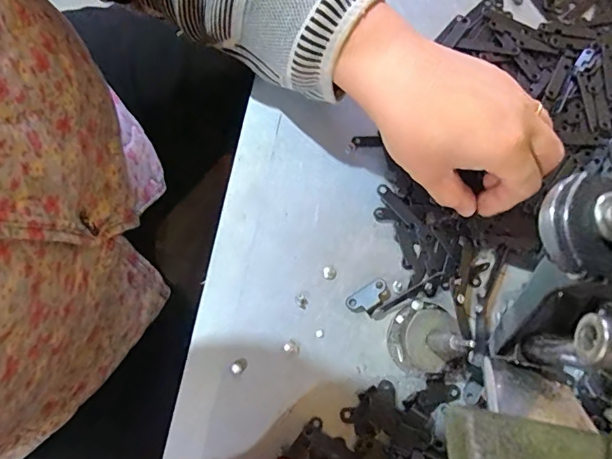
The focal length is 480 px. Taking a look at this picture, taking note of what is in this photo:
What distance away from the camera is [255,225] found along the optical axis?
0.332 m

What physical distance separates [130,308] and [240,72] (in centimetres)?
24.0

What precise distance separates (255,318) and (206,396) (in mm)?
58

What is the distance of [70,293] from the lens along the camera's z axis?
0.297m

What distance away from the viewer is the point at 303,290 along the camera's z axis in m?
0.323

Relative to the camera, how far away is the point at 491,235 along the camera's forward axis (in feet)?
1.091

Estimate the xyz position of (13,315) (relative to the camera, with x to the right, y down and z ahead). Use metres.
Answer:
(-0.152, 0.045, 0.250)

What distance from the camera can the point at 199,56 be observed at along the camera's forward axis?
18.24 inches

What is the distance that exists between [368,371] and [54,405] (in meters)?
0.253

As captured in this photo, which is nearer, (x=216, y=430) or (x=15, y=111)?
(x=15, y=111)

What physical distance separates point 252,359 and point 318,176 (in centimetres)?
13.2

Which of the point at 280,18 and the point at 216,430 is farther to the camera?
the point at 216,430

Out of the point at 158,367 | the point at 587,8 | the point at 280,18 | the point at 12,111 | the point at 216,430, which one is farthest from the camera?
the point at 158,367

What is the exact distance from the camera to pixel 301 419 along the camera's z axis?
1.000 feet

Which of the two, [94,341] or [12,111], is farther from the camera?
[94,341]

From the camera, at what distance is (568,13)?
0.377 m

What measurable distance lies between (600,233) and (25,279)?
0.262 meters

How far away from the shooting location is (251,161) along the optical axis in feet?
1.112

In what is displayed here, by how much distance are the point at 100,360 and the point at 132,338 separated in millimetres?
41

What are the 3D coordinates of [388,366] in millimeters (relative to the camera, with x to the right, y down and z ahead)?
(54, 89, 314)

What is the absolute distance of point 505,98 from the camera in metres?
0.258

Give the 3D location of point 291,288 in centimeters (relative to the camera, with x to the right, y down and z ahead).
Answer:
(-1.0, 4.0, 32.2)

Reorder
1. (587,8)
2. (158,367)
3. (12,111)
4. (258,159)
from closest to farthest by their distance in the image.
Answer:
(12,111), (258,159), (587,8), (158,367)
